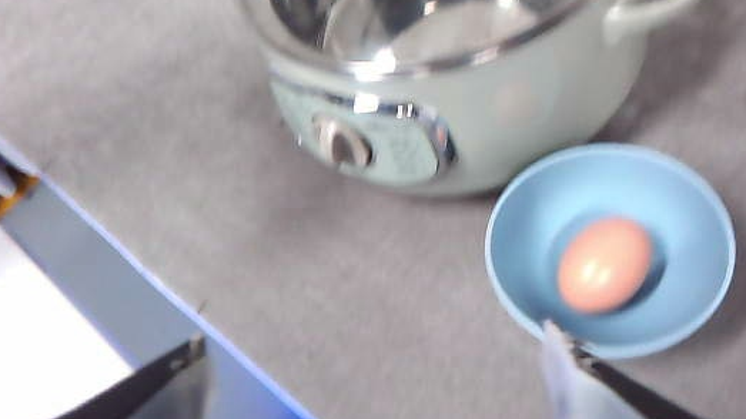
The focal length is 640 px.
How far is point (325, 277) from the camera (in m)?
0.431
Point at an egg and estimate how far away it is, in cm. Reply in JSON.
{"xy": [604, 267], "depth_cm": 34.3}
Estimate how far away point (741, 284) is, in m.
0.360
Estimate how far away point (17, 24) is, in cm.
66.2
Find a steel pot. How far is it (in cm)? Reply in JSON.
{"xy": [451, 34], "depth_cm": 48.7}
